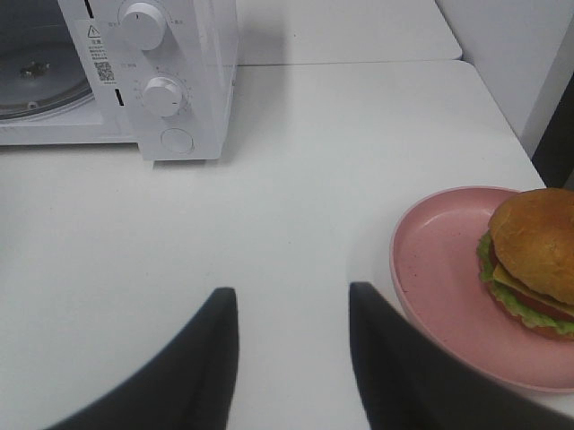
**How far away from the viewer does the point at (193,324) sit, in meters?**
0.096 meters

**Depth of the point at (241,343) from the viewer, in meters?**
0.382 meters

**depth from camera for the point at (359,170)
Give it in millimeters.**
529 millimeters

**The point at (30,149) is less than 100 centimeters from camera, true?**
yes

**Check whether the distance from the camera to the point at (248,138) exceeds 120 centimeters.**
no

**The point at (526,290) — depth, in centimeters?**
34.5 centimeters

